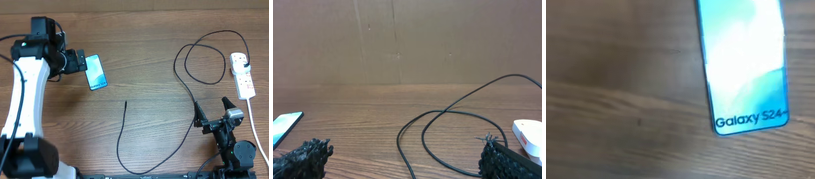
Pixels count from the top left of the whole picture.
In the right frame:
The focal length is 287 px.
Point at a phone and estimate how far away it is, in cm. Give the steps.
Position in the image: (741, 44)
Opposite edges: (701, 49), (786, 38)
Size in the image = √((786 − 701)² + (49 − 38)²) = 86 px
True size ≈ 8.1 cm
Distance from the camera = focal length × true size ÷ size in the image = 287 × 8.1 ÷ 86 = 27.0 cm
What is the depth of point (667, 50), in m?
0.26
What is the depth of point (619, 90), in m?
0.26
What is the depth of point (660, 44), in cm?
25.8
